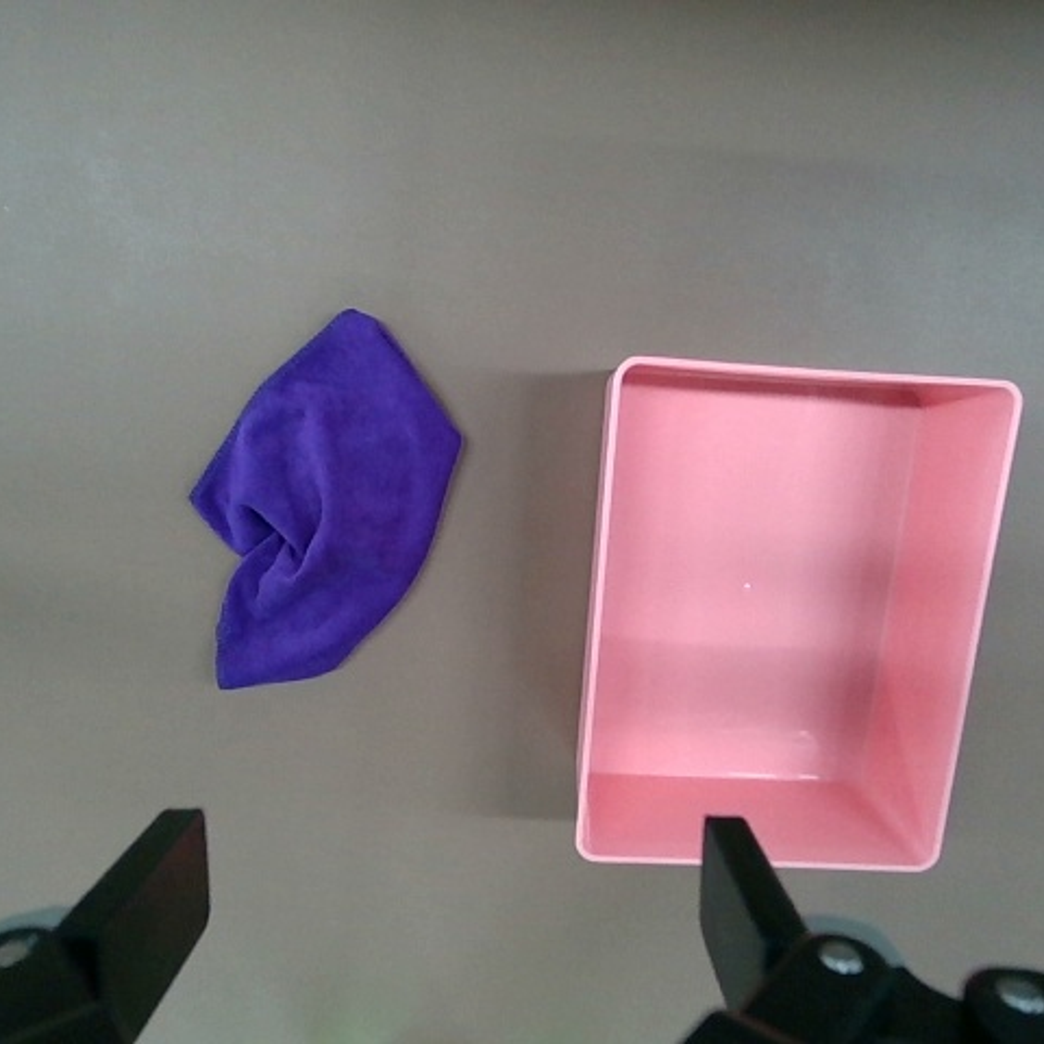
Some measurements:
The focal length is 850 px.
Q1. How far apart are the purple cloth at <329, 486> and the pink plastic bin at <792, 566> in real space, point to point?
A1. 330 millimetres

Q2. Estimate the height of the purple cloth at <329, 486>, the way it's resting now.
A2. 29 millimetres

